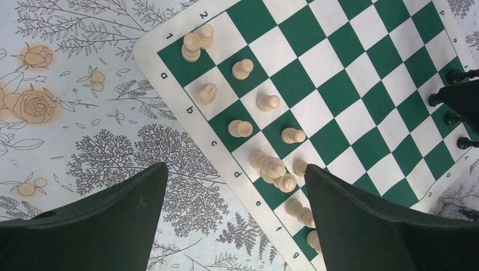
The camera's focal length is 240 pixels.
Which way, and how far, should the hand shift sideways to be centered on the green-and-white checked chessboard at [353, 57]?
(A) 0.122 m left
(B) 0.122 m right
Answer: B
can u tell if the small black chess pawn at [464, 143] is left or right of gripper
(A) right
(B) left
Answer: A
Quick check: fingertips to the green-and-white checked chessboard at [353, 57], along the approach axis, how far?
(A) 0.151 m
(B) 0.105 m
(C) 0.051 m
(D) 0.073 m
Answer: A
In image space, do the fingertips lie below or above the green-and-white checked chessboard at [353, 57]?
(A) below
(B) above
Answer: A
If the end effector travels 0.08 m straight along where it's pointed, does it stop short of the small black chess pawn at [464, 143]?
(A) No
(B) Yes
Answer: B
